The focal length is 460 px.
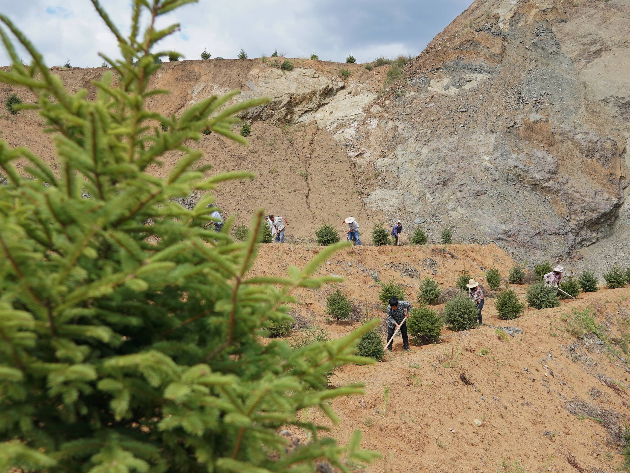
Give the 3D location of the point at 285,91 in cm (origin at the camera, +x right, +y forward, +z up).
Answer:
(-215, 3333, 1050)

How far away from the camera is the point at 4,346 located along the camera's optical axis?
6.46 feet

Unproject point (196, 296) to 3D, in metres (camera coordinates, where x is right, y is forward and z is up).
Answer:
(-0.74, 2.82, -0.37)

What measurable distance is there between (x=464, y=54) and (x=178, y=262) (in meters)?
32.8

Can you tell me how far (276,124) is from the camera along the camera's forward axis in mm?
32972

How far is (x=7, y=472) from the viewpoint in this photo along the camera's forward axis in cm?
194

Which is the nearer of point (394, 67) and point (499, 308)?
point (499, 308)

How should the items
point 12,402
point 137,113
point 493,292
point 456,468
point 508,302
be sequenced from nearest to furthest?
1. point 12,402
2. point 137,113
3. point 456,468
4. point 508,302
5. point 493,292

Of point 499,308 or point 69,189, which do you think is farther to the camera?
point 499,308

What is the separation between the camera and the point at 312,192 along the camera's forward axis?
96.0ft

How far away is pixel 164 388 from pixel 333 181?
27.6 m

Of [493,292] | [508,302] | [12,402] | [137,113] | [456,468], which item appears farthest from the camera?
[493,292]

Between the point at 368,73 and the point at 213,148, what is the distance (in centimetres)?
1334

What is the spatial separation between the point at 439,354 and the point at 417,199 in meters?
18.0

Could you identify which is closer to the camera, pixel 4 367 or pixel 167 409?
pixel 4 367

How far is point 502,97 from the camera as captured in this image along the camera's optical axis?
2845 centimetres

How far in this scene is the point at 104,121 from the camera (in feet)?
8.84

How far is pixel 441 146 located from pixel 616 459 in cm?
2169

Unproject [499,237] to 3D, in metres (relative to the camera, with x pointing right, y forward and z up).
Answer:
(9.54, 24.10, -0.07)

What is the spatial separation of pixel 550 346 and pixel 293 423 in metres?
11.5

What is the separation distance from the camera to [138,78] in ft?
9.25

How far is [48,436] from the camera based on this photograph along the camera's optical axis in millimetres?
2223

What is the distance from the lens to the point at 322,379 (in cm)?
299
